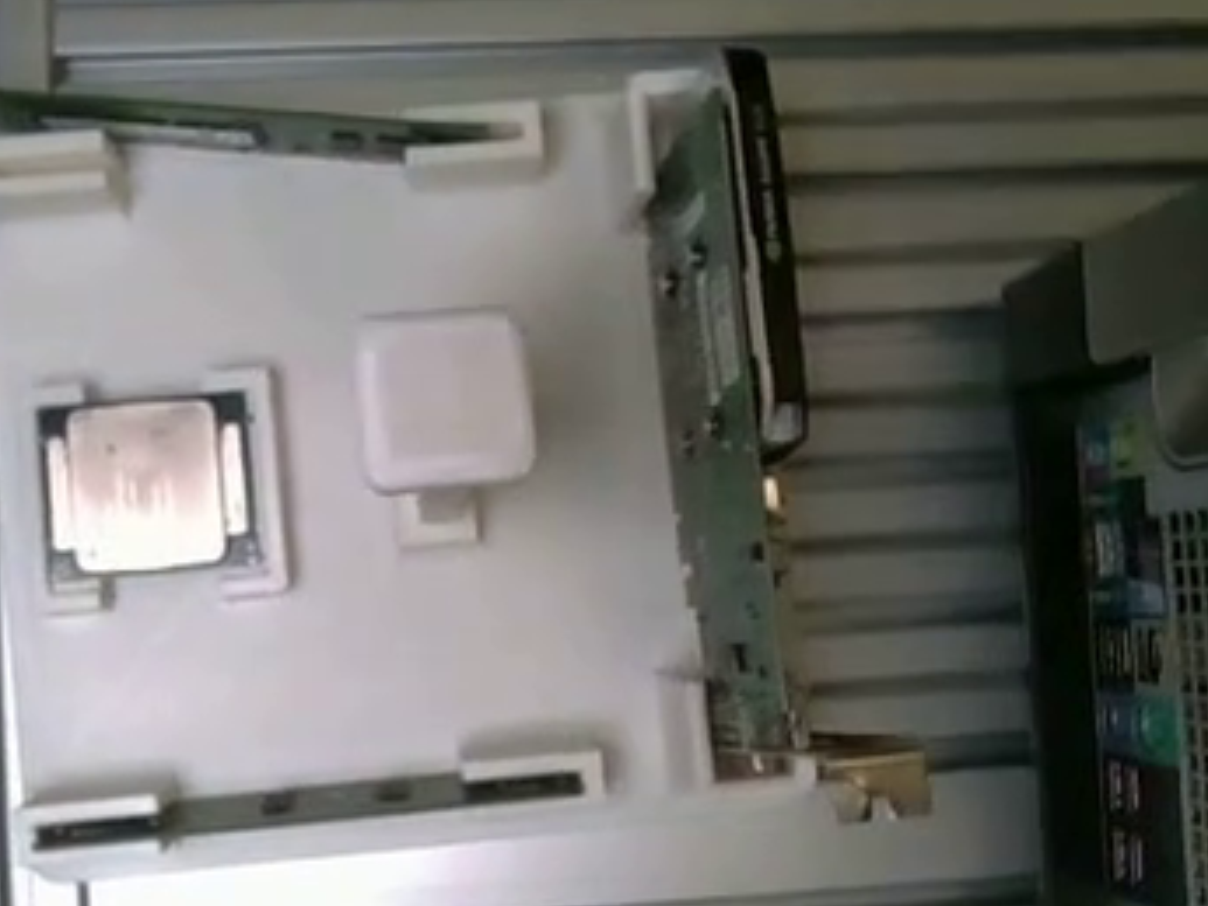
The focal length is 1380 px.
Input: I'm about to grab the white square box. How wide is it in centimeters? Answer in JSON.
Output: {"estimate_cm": 2.7}
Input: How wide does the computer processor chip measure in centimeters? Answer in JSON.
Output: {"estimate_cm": 4.9}
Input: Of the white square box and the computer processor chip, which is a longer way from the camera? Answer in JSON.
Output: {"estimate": "computer processor chip"}
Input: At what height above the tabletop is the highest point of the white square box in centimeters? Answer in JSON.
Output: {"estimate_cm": 15.1}
